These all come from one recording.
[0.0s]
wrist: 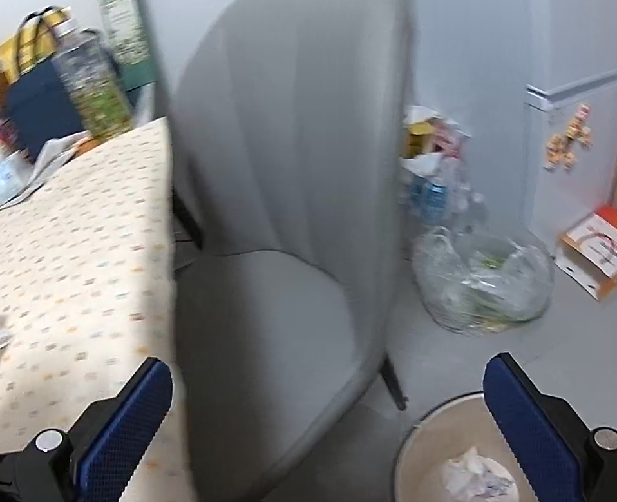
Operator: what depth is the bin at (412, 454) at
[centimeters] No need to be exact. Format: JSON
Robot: {"estimate_cm": 47}
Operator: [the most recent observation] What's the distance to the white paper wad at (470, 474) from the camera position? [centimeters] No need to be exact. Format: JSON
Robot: {"estimate_cm": 56}
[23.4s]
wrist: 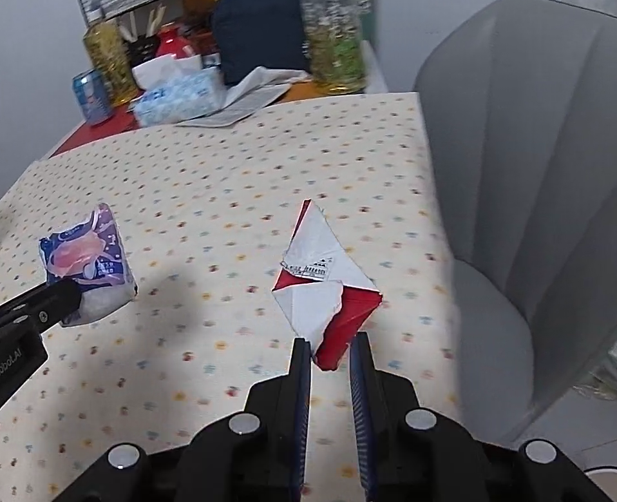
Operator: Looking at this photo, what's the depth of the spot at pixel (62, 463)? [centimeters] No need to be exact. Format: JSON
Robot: {"estimate_cm": 21}
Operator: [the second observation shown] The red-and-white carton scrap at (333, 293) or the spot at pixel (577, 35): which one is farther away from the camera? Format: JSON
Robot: {"estimate": "spot at pixel (577, 35)"}
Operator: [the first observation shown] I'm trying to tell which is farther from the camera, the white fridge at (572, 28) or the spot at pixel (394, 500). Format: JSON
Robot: {"estimate": "white fridge at (572, 28)"}
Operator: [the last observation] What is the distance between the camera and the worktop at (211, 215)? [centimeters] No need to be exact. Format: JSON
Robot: {"estimate_cm": 38}
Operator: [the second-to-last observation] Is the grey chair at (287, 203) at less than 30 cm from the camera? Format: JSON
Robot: {"estimate": false}
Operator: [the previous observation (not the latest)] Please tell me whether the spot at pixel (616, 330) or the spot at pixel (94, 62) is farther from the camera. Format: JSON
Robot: {"estimate": "spot at pixel (616, 330)"}
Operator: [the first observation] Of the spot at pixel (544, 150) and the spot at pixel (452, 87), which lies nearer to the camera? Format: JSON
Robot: {"estimate": "spot at pixel (544, 150)"}
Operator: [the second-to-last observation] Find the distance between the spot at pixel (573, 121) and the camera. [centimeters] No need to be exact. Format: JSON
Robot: {"estimate_cm": 74}
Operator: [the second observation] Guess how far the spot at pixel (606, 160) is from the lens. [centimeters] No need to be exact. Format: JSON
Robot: {"estimate_cm": 37}
